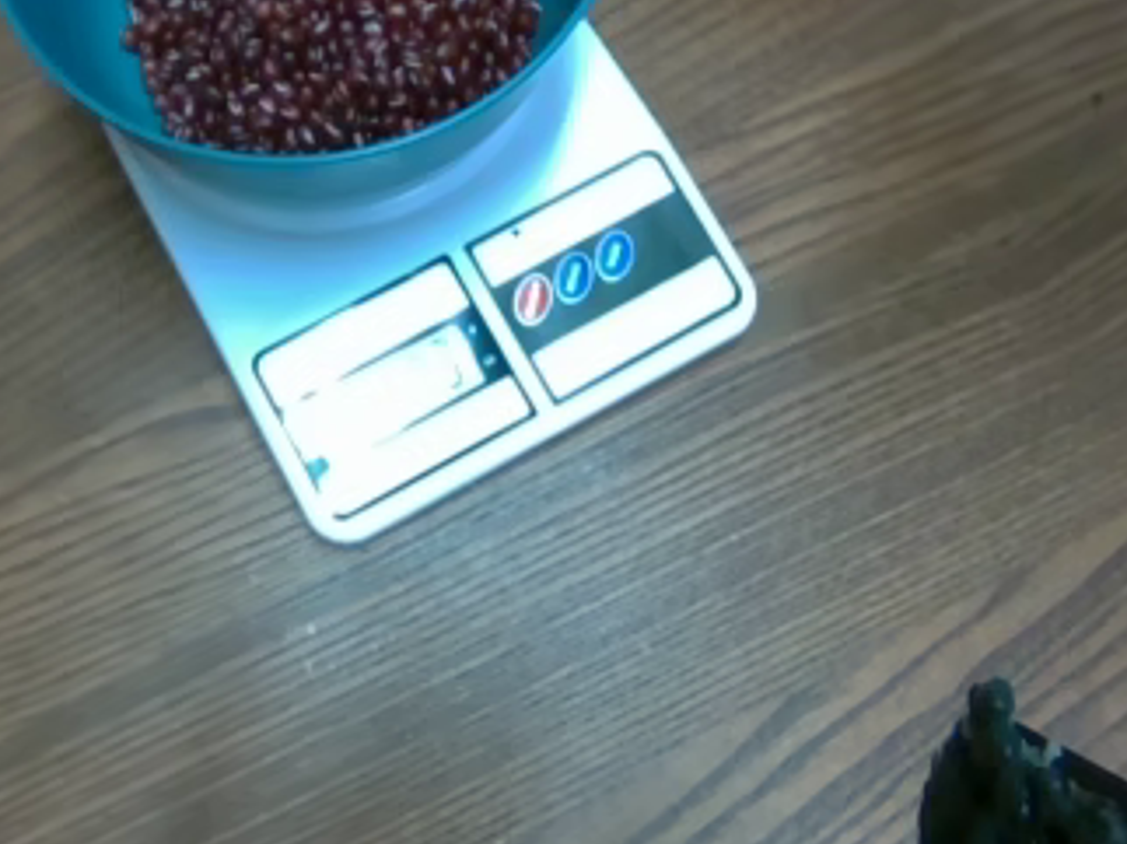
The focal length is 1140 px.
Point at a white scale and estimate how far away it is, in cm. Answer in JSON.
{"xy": [442, 313], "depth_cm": 34.4}
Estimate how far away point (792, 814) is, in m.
0.320
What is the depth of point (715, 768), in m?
0.324
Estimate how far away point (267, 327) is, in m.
0.342
